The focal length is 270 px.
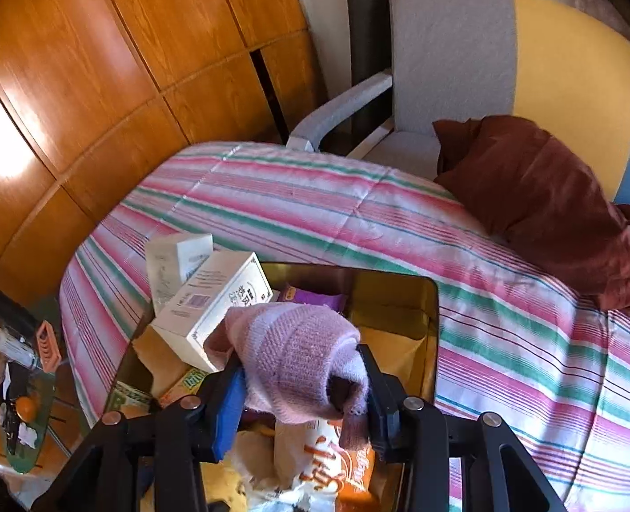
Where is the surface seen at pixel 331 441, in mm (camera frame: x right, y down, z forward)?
(11, 104, 128)

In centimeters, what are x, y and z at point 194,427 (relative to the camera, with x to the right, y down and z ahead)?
(-3.5, 4.9, 6.2)

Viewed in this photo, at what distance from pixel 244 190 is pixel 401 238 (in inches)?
10.69

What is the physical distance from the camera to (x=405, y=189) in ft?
1.119

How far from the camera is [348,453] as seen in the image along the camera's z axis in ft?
0.415

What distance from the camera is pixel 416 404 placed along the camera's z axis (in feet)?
0.234

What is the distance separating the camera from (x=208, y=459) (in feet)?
0.182

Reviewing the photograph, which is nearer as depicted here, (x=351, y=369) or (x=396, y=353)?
(x=351, y=369)

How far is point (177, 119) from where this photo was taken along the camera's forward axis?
0.721 m

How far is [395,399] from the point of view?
7.6 cm

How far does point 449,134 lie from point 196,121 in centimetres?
76.1

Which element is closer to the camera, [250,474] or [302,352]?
[302,352]

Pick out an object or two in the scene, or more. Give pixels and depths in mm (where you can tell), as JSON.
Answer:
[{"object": "orange-and-white snack bag", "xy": [324, 464], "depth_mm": 119}, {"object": "dark red cloth", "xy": [546, 206]}, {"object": "pink knit sock", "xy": [298, 358], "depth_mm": 88}]

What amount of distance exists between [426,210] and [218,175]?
38.3 cm

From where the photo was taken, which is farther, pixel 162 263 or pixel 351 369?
pixel 162 263

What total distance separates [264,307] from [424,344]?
16.7cm

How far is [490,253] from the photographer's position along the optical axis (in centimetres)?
25.4

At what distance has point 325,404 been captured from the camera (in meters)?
0.083
